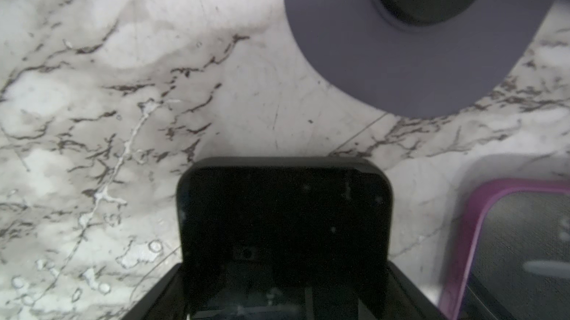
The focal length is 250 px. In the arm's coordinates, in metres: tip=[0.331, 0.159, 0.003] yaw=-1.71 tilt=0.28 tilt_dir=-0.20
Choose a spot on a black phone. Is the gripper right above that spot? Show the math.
Black phone: at (283, 223)
Spot straight below the gripper: (287, 279)
Offset right in the picture ≈ -0.001 m
Offset up in the picture ≈ 0.029 m
Picture right, in the arm's axes = (cos(yaw), sin(yaw)) = (cos(-1.71), sin(-1.71)) = (-0.139, -0.990)
Picture up, in the arm's axes = (-sin(yaw), cos(yaw)) = (0.990, -0.139)
Move = offset right × picture right + offset up × picture up = -0.001 × (-0.139, -0.990) + 0.029 × (0.990, -0.139) = (0.029, -0.003) m
New position = tip + move = (0.331, 0.159) + (0.029, -0.003) = (0.360, 0.156) m
Distance to move = √(0.029² + (-0.003)²) = 0.029 m
Lined up (within 0.02 m)? 0.029 ≥ 0.02, so no
